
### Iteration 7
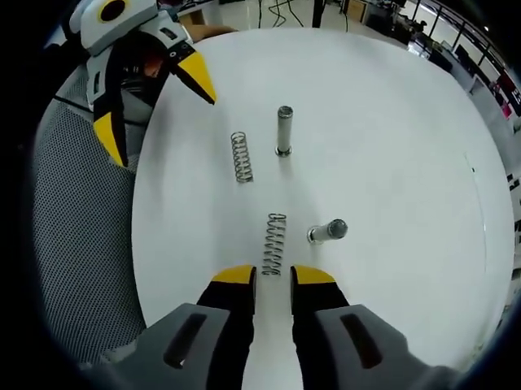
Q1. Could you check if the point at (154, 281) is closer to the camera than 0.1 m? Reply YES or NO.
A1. NO

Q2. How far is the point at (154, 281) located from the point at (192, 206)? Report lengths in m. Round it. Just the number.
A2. 0.09

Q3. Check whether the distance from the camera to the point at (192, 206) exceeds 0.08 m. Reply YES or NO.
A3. YES

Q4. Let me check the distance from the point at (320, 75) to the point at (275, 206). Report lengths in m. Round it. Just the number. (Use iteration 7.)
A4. 0.22


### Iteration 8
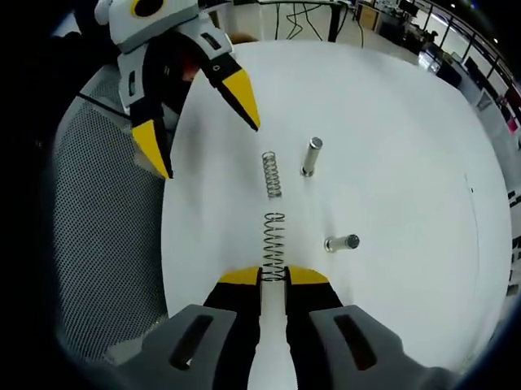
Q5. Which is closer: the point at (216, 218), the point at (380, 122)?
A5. point at (216, 218)

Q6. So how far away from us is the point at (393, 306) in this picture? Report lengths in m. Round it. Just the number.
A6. 0.13

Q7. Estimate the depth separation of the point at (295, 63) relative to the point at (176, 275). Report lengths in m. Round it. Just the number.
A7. 0.12

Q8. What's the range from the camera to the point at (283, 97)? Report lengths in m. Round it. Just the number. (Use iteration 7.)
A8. 0.20

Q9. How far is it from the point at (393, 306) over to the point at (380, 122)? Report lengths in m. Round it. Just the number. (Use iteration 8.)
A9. 0.28

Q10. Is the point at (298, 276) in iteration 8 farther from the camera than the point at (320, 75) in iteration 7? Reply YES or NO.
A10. NO

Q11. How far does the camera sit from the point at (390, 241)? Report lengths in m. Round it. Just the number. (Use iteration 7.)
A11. 0.13

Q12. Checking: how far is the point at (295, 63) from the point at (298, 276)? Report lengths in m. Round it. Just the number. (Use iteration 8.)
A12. 0.38

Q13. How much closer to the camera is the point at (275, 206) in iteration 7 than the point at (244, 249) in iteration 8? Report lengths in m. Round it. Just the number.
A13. 0.02

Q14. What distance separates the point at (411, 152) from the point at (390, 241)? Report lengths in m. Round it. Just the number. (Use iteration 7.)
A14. 0.13

